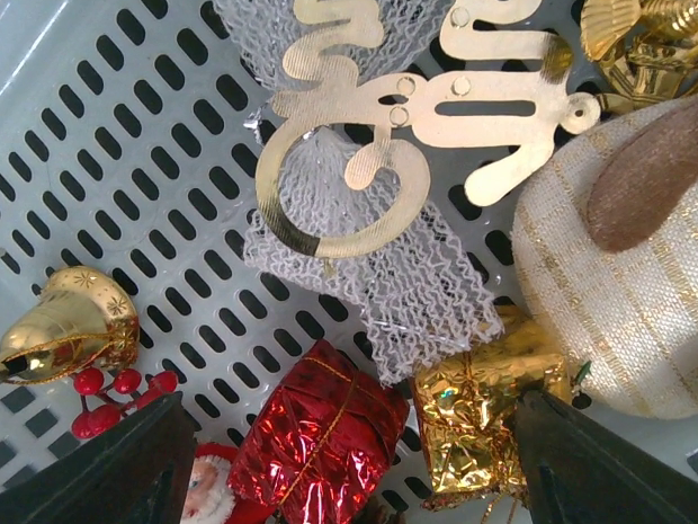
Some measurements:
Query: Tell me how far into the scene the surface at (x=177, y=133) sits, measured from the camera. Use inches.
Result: ~4.8 inches
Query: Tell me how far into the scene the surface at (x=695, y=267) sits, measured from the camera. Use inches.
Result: ~3.8 inches
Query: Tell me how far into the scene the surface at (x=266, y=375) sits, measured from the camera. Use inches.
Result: ~5.4 inches
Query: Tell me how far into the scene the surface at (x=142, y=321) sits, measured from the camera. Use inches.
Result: ~5.5 inches
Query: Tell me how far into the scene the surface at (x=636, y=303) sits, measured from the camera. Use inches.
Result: ~4.0 inches
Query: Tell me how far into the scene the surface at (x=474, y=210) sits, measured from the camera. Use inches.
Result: ~4.6 inches
